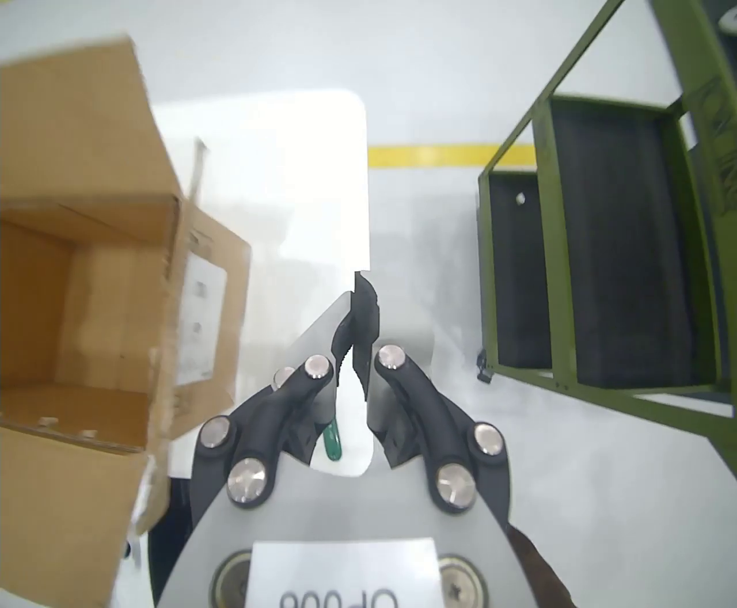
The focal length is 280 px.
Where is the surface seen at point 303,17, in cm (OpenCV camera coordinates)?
(-25.7, -129.0, 118.7)

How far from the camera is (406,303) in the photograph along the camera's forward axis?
0.106 meters

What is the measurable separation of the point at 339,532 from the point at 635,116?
984mm

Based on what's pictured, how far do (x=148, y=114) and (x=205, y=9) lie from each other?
1711 millimetres

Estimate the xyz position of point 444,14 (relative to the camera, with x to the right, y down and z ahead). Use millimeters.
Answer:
(397, -1312, 1176)

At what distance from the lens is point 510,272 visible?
87.2 cm

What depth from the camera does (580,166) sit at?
57.4cm

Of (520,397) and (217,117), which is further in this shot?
(520,397)

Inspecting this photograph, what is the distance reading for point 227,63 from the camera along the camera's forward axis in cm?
116.5

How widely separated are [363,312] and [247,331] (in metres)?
0.332

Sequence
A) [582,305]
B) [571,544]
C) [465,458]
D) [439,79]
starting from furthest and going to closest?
[439,79], [571,544], [582,305], [465,458]

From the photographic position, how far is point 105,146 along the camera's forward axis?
22.5 centimetres

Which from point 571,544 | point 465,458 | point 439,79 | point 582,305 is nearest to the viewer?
point 465,458

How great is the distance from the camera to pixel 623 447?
906 mm

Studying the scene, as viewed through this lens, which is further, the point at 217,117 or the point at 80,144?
the point at 217,117

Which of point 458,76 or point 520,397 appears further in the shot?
point 458,76

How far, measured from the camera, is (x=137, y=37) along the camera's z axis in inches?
47.65

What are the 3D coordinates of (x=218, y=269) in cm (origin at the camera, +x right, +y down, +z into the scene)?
(-16.6, -3.1, 32.3)

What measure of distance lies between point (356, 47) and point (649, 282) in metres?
1.388

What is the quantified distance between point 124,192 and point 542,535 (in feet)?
4.566

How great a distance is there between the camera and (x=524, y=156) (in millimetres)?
1039

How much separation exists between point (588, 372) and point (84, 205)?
0.843 meters

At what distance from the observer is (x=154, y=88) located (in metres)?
1.165
